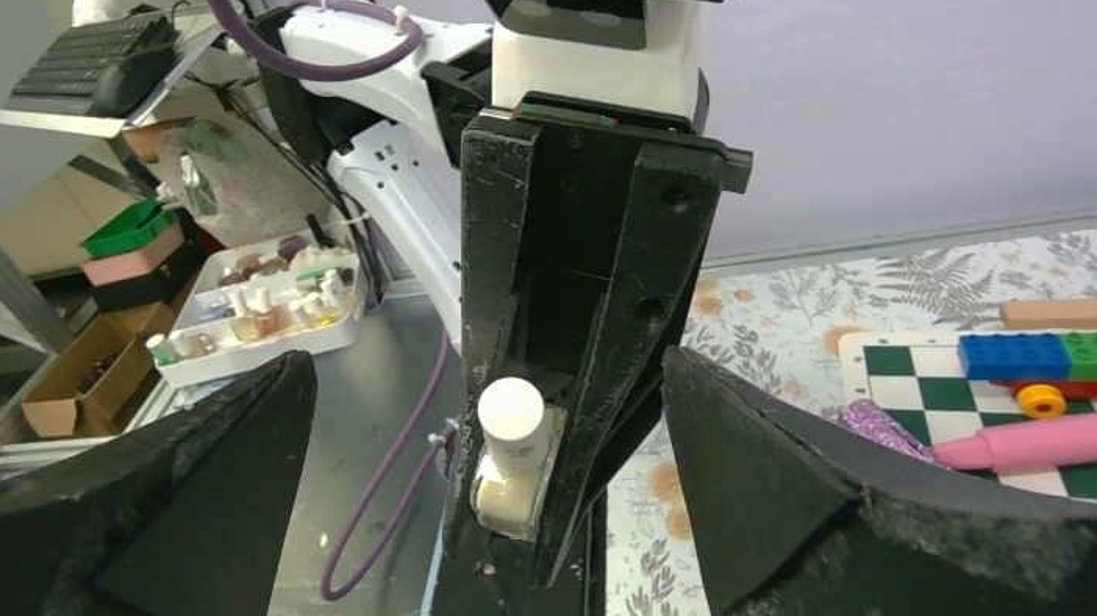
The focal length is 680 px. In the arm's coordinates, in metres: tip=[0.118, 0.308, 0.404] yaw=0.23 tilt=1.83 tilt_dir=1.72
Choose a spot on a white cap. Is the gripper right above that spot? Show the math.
White cap: pixel (510, 407)
Spot straight below the gripper: (509, 413)
Error right in the image: about 0.000 m
Error up in the image: about 0.001 m
Image right, in the arm's axes = (cos(yaw), sin(yaw)) = (cos(0.23), sin(0.23)) = (0.974, 0.228)
Image up, in the arm's axes = (-sin(yaw), cos(yaw)) = (-0.228, 0.974)
Move = error right * image right + error up * image up = 0.000 * (0.974, 0.228) + 0.001 * (-0.228, 0.974) = (0.000, 0.001) m
Goal = tip + move = (0.118, 0.308) + (0.000, 0.001) = (0.118, 0.309) m
Length of the move = sqrt(0.000^2 + 0.001^2) = 0.001 m
Lined up (within 0.02 m)? 0.001 < 0.02, so yes
